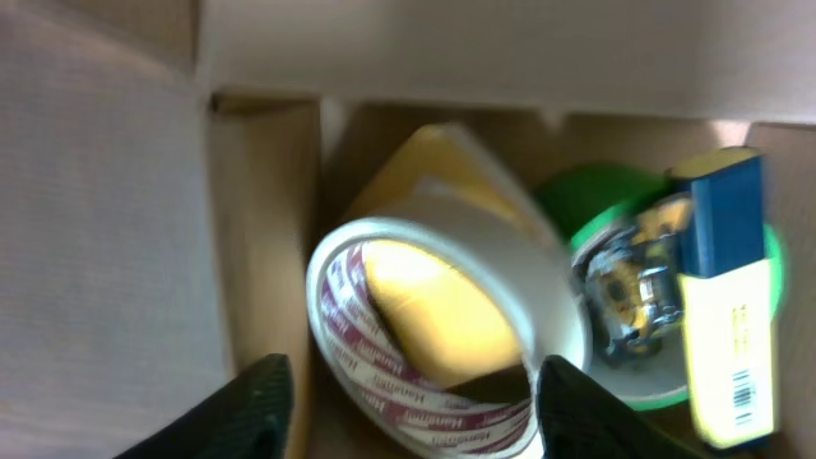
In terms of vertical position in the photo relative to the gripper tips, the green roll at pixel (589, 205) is further up.
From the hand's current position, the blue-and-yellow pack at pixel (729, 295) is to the right.
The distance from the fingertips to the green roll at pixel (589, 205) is 0.088 metres.
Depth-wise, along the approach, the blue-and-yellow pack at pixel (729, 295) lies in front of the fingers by 0.034 metres.
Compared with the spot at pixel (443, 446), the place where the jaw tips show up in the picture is higher.
